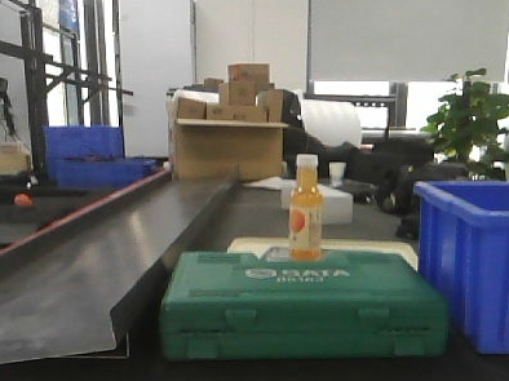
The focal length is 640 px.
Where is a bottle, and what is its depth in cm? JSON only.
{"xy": [306, 198], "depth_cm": 119.9}
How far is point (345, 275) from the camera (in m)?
0.85
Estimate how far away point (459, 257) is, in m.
0.82
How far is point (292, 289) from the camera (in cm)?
78.3
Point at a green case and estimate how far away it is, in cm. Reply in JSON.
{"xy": [350, 304], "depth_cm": 74.5}
